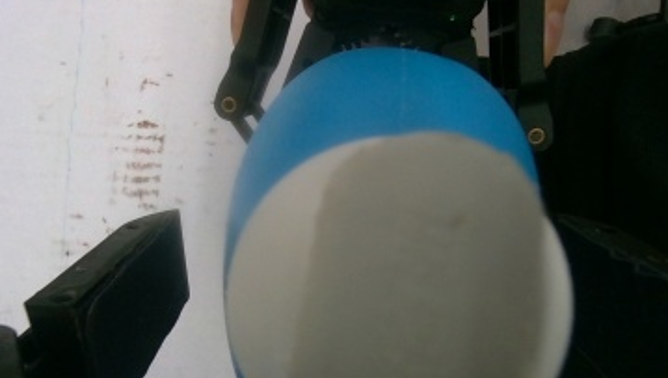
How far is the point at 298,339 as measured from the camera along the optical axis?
5.0 centimetres

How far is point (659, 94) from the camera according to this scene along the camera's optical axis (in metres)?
0.310

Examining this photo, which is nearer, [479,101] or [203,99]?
[479,101]

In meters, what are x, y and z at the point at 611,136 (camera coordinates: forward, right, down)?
(0.325, 0.218, -0.041)

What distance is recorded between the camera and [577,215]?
340 millimetres

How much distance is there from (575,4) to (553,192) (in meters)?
0.836

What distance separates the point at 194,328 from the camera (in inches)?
12.74

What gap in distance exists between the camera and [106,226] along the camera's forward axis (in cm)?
32.2

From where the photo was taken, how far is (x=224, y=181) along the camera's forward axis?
0.324 metres

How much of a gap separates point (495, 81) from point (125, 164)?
29.9cm

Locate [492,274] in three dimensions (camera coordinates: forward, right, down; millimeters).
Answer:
(51, 20, 11)

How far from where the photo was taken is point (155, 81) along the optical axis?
323 mm

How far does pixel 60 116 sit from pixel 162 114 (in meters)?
0.085

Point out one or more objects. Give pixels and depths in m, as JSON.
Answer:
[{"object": "white cap", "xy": [410, 285], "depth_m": 0.050}]

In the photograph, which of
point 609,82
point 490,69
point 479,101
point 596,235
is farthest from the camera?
point 609,82

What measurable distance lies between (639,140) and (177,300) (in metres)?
0.343

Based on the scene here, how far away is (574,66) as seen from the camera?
1.287ft
